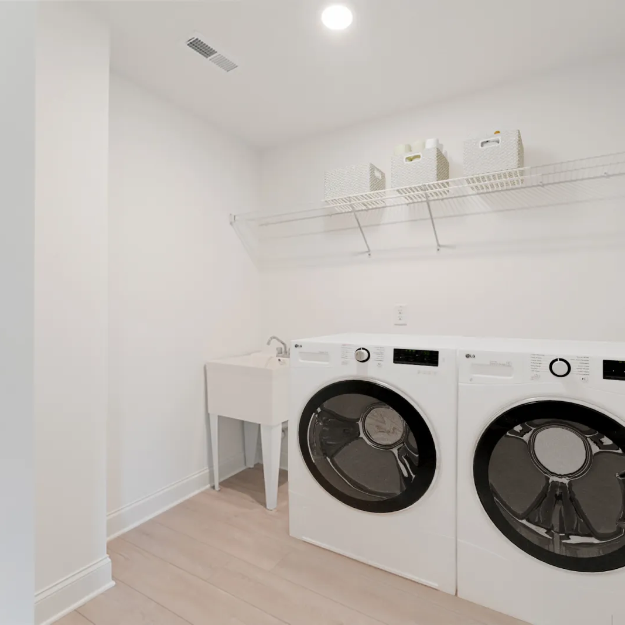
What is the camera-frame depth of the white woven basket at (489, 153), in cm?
172.6
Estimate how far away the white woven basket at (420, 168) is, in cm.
190.2
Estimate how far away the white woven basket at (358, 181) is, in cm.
206.1
